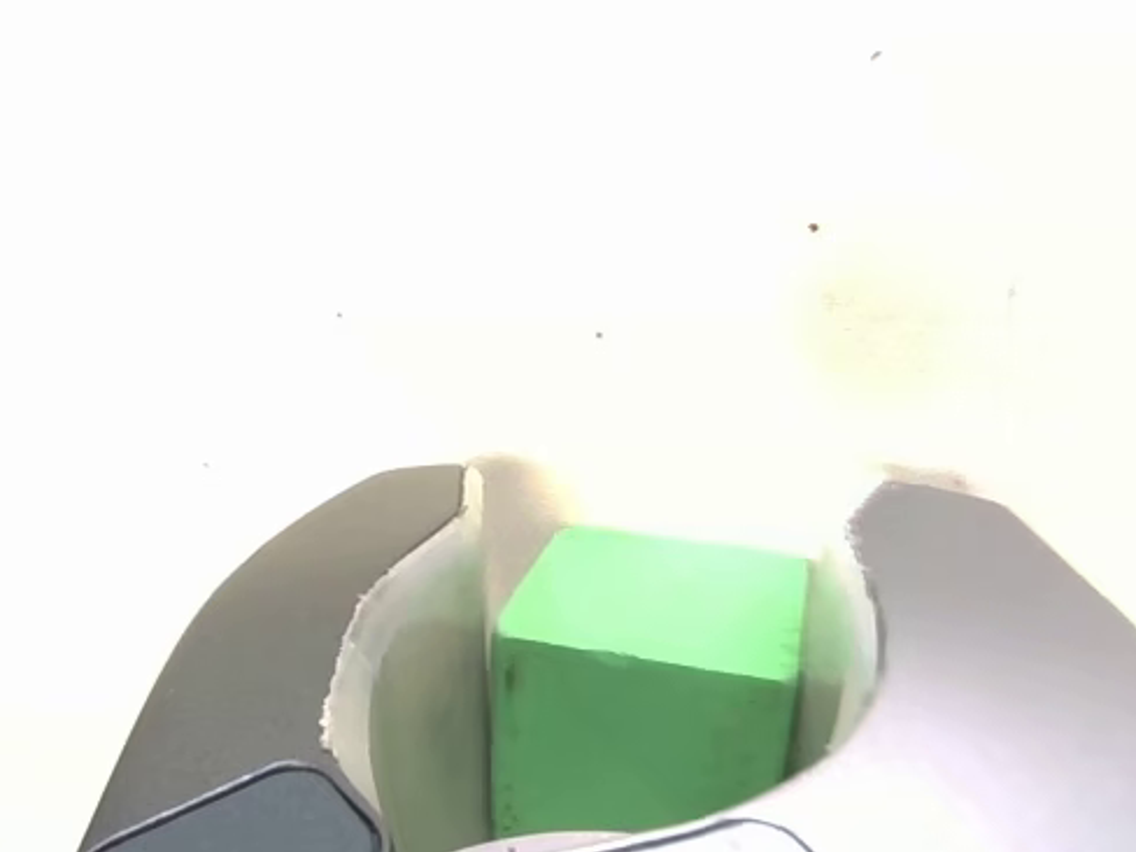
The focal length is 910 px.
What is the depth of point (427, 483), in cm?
10.7
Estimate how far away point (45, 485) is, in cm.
19.0
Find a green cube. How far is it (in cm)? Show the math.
Position in the image: (645, 652)
Opposite edges: (492, 682), (797, 682)
Apparent span = 797 − 492 = 305 px
True span ≈ 3.7 cm
Depth = focal length × true span / apparent span = 910 × 3.7 / 305 = 11.0 cm
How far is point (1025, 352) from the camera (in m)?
0.117
